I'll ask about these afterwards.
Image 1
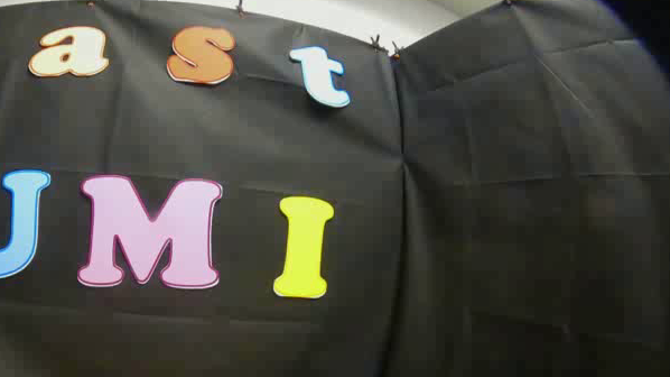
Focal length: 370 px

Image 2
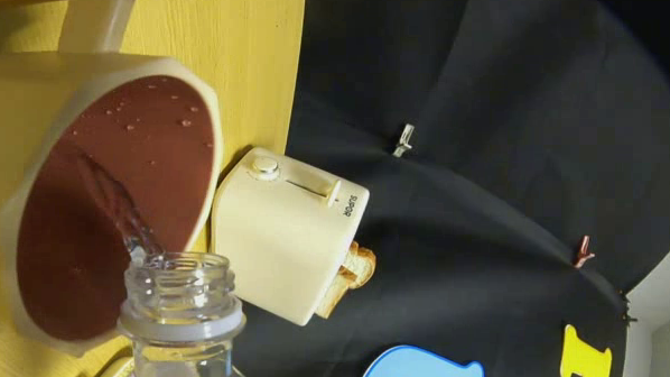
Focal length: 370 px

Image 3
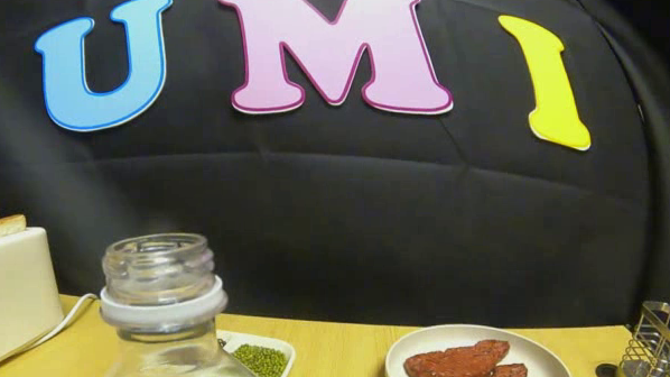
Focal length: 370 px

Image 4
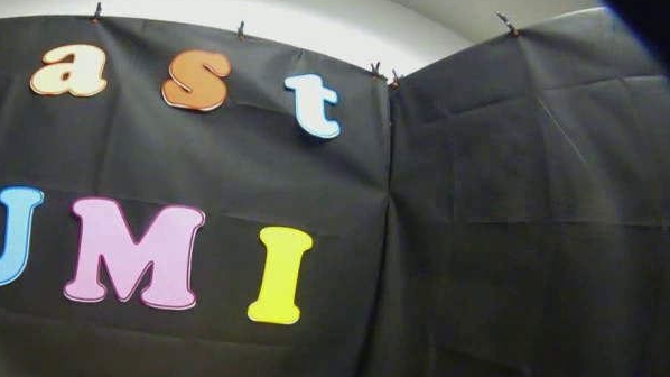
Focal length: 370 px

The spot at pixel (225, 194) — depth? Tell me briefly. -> About 0.969 m from the camera.
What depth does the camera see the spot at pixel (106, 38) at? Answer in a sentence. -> That's 0.950 m.
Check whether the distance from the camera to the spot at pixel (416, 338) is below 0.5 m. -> no
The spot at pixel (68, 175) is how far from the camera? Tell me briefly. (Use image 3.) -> About 0.539 m.
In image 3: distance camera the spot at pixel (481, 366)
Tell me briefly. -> Looks like 0.305 m.
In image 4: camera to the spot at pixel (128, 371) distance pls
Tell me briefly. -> 0.688 m.
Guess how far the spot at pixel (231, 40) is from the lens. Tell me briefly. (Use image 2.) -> 0.296 m.
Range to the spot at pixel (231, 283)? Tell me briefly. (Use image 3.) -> 0.543 m.
